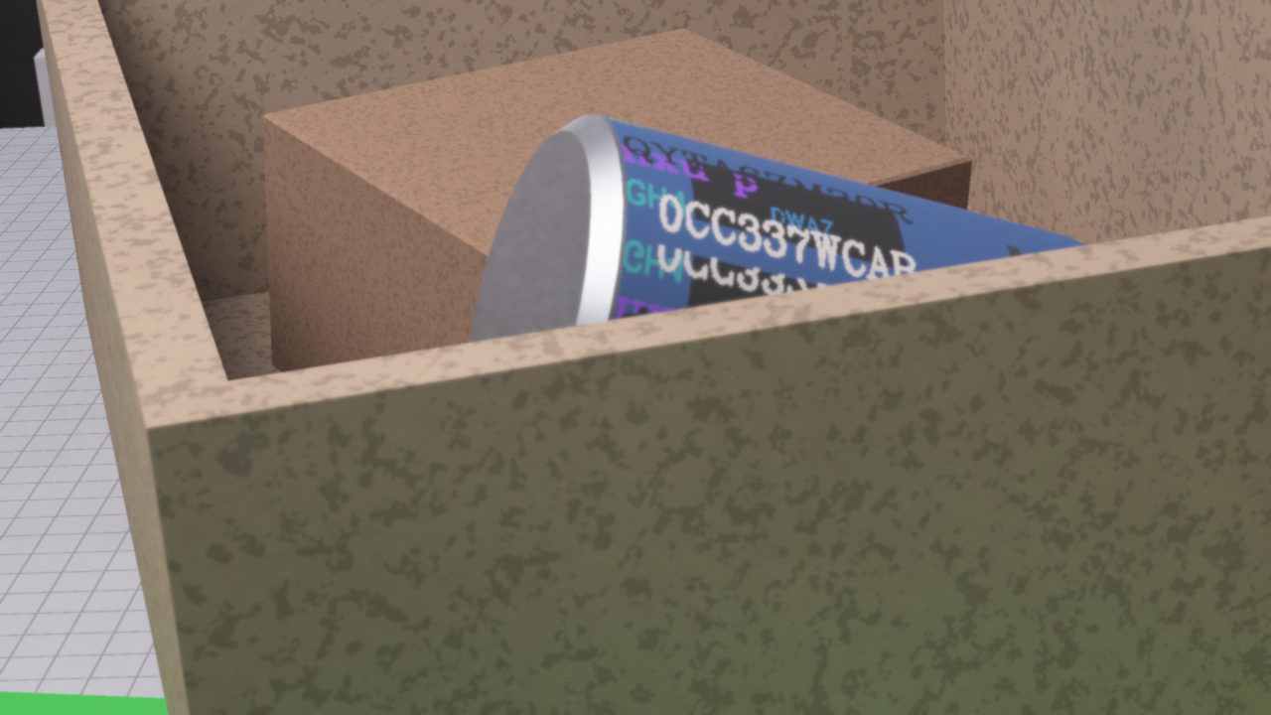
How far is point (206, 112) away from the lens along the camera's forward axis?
2.452 feet

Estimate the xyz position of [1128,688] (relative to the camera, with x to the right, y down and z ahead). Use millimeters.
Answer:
(87, 59, 434)

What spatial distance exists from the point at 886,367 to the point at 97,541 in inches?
11.14

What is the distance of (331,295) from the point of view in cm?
57.5

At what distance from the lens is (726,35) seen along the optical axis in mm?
784

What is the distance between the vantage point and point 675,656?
40.7 cm

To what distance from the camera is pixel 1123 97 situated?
0.68 metres

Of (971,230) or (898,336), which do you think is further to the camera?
(971,230)

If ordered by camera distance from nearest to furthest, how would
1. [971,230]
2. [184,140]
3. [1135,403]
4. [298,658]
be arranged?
[298,658], [1135,403], [971,230], [184,140]

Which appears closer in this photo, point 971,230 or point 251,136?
point 971,230

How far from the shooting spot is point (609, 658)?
404 mm

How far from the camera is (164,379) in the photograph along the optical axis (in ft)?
1.27

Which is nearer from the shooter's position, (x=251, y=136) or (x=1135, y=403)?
(x=1135, y=403)

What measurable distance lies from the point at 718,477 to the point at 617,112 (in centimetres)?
20.8

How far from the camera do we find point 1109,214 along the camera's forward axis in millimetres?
703

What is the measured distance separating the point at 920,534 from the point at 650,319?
6.0cm

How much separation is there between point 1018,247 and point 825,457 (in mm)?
81

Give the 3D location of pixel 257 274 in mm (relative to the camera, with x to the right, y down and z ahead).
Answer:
(-119, -26, 769)

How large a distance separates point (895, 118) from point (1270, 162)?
0.22 metres

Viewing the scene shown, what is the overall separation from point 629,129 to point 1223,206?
24.6 centimetres

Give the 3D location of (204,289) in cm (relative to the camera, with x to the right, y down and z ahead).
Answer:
(-13.5, -2.1, 76.6)

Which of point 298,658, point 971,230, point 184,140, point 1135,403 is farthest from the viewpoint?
point 184,140

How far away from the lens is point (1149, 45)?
0.66 m
